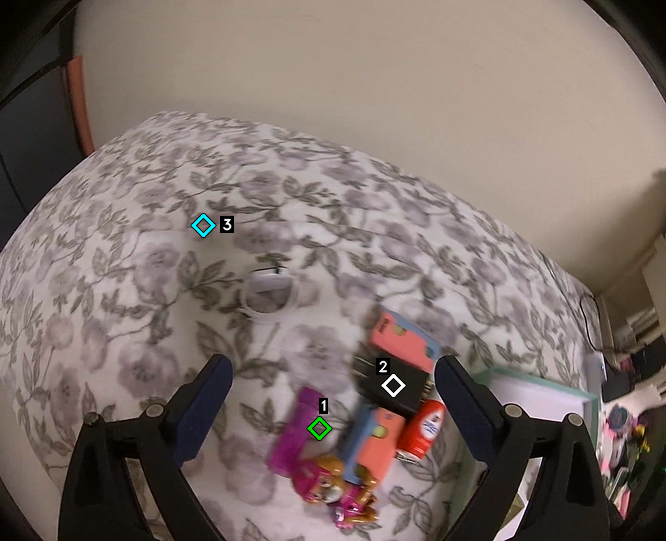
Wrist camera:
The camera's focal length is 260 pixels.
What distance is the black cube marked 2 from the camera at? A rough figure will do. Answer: ~200 millimeters.
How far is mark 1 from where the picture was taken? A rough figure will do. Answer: ~195 millimeters.
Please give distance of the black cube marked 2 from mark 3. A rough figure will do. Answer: ~278 millimeters.
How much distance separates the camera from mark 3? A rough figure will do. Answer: ~284 millimeters.
